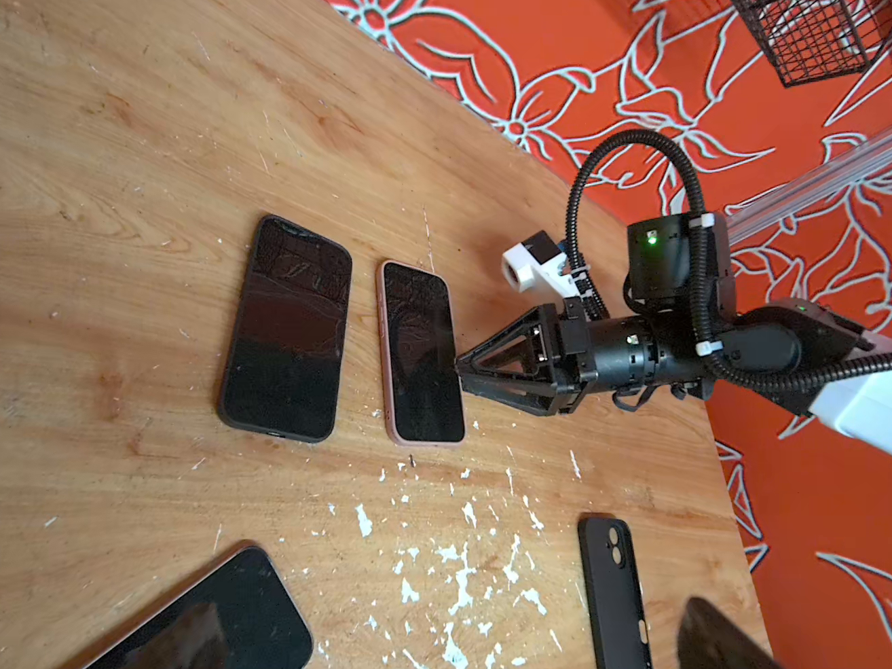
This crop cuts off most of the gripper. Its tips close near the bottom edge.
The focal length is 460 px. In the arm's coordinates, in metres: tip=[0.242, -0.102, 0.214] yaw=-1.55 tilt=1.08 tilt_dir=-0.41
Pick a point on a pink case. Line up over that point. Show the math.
Pink case: pixel (388, 389)
Where the gripper would land: (197, 621)
Gap right in the picture ≈ 0.102 m
Gap up in the picture ≈ 0.146 m
Picture right, in the arm's axes = (cos(yaw), sin(yaw)) = (cos(-1.55), sin(-1.55)) = (0.021, -1.000)
Picture up, in the arm's axes = (-sin(yaw), cos(yaw)) = (1.000, 0.021)
Move = gap right * picture right + gap up * picture up = 0.102 * (0.021, -1.000) + 0.146 * (1.000, 0.021) = (0.148, -0.099) m
Target = tip + move = (0.242, -0.102) + (0.148, -0.099) = (0.390, -0.201) m
Length of the move = sqrt(0.148^2 + (-0.099)^2) = 0.178 m
Lined up before moving (within 0.02 m)? 0.178 >= 0.02, so no
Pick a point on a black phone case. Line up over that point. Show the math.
Black phone case: pixel (624, 661)
Where the gripper would land: (197, 621)
Gap right in the picture ≈ 0.368 m
Gap up in the picture ≈ -0.038 m
Picture right, in the arm's axes = (cos(yaw), sin(yaw)) = (cos(-1.55), sin(-1.55)) = (0.021, -1.000)
Picture up, in the arm's axes = (-sin(yaw), cos(yaw)) = (1.000, 0.021)
Move = gap right * picture right + gap up * picture up = 0.368 * (0.021, -1.000) + (-0.038) * (1.000, 0.021) = (-0.030, -0.369) m
Target = tip + move = (0.242, -0.102) + (-0.030, -0.369) = (0.212, -0.471) m
Length of the move = sqrt((-0.030)^2 + (-0.369)^2) = 0.370 m
Lined up before moving (within 0.02 m)? 0.370 >= 0.02, so no
